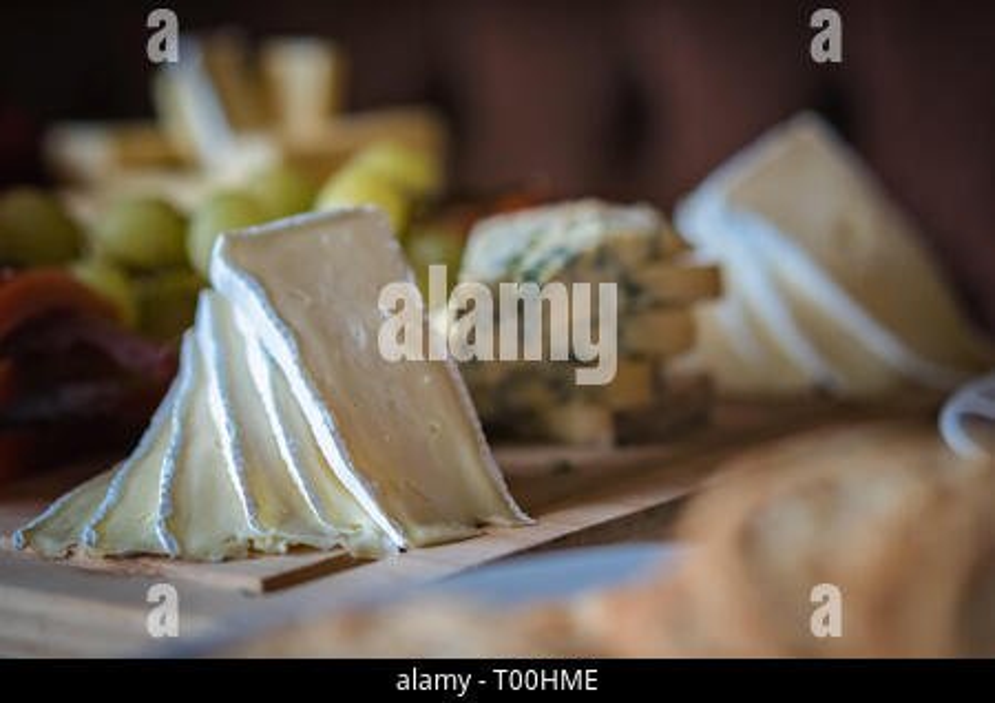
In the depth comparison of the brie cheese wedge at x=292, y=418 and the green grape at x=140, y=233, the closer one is the brie cheese wedge.
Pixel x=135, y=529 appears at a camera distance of 14.9 inches.
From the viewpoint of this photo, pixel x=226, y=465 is 15.1 inches away.
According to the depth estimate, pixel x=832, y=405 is 20.5 inches from the camera.
